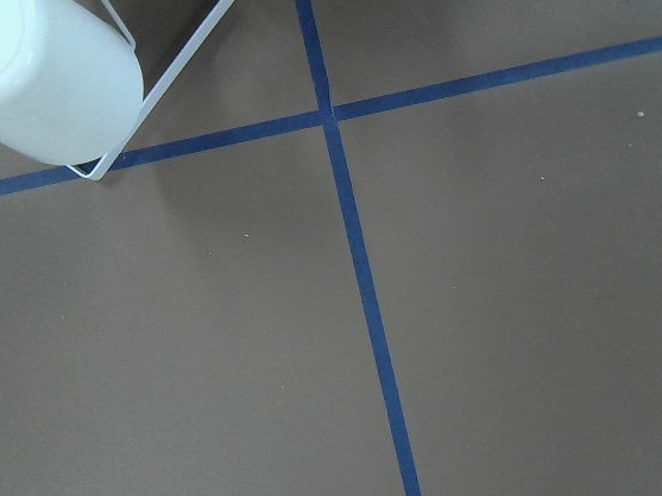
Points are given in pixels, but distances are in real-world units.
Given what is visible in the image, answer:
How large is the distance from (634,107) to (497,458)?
0.805ft

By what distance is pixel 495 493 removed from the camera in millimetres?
358

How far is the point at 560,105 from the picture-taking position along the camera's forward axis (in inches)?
14.06

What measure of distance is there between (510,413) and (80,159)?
29.5 centimetres

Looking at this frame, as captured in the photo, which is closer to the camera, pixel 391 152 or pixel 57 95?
pixel 57 95

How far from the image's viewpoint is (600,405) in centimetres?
35.9

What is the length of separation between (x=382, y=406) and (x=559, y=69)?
246 millimetres

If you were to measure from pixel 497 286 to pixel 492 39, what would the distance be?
6.28 inches

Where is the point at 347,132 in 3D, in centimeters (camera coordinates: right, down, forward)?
(1.1, -7.5, 35.6)

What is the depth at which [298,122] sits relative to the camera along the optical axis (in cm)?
35.6

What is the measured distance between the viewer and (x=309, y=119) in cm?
35.6

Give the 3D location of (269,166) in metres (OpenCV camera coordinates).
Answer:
(-0.040, -0.052, 0.356)

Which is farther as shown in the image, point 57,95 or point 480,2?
point 480,2

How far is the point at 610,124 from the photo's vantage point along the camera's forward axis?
35.7 cm

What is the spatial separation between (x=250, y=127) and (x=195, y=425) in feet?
0.640

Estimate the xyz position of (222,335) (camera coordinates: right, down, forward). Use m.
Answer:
(-0.070, 0.056, 0.356)

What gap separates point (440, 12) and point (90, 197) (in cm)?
25.3

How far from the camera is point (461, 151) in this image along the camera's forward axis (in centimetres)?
35.7

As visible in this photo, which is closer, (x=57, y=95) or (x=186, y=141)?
(x=57, y=95)

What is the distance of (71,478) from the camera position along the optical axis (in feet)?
1.165

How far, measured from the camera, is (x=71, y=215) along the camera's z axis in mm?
354
